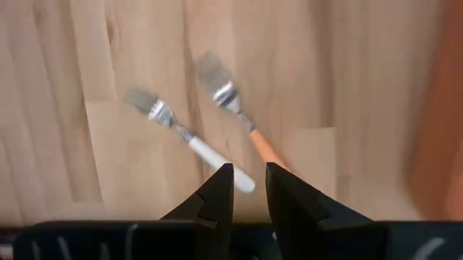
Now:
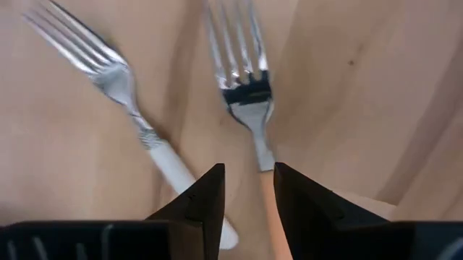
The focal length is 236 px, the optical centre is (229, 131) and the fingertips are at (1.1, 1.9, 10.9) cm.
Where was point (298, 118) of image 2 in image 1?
[257, 99]
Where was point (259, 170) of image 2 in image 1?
[248, 132]
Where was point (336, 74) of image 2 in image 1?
[265, 72]
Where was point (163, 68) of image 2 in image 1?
[183, 100]
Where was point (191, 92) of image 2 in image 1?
[201, 107]
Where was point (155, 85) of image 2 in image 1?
[183, 109]
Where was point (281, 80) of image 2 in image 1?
[241, 84]
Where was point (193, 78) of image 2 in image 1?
[200, 100]
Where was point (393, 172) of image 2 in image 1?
[321, 108]
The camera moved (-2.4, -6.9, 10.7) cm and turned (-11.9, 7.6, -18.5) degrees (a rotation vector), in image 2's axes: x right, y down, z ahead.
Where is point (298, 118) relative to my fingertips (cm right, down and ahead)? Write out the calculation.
In image 1: (257, 99)
Lens distortion: small
With the camera's turn undone = (257, 99) rotated by (11.9, -7.6, 18.5) degrees = (244, 54)
Shift in y = 54 - 118 = -64 px
Pixels from centre = 54 - 131 = -77 px
Depth = (focal length × move down - pixels from centre × move ahead) / shift = (236 × (-6.9) - (-77) × 10.7) / (-64) = (-1628.4 - (-823.9)) / (-64) = -804.5 / (-64) = 12.6 cm
Right of the camera = (x - centre x) × depth / focal length = (298 - 229) × 12.6 / 236 = 3.7 cm
Down from the camera = (y - centre y) × depth / focal length = (118 - 131) × 12.6 / 236 = -0.7 cm
From the fingertips = (right, down, depth) - fingertips = (3.7, -0.7, 12.6) - (1.1, 1.9, 10.9) = (2.6, -2.6, 1.7) cm
Is that point where the fingertips would close? no
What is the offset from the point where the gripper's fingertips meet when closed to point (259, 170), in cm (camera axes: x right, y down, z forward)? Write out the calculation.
In image 1: (248, 132)
Lens distortion: small
With the camera's turn undone = (248, 132) rotated by (11.9, -7.6, 18.5) degrees = (224, 84)
Shift in y = 84 - 170 = -86 px
Pixels from centre = 84 - 131 = -47 px
Depth = (focal length × move down - pixels from centre × move ahead) / shift = (236 × (-6.9) - (-47) × 10.7) / (-86) = (-1628.4 - (-502.9)) / (-86) = -1125.5 / (-86) = 13.1 cm
Right of the camera = (x - centre x) × depth / focal length = (259 - 229) × 13.1 / 236 = 1.7 cm
Down from the camera = (y - centre y) × depth / focal length = (170 - 131) × 13.1 / 236 = 2.2 cm
From the fingertips = (right, down, depth) - fingertips = (1.7, 2.2, 13.1) - (1.1, 1.9, 10.9) = (0.6, 0.3, 2.2) cm
Is that point where the fingertips would close? no
